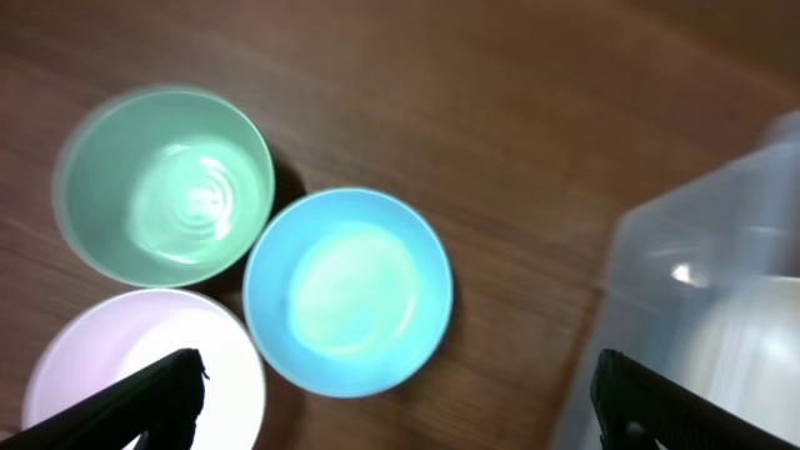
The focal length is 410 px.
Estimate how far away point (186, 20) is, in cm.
30.5
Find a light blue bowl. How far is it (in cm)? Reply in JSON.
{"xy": [348, 279], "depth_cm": 28.1}
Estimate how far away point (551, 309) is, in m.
0.29
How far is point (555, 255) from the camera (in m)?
0.30
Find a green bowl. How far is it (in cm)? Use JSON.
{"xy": [165, 180], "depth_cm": 28.0}
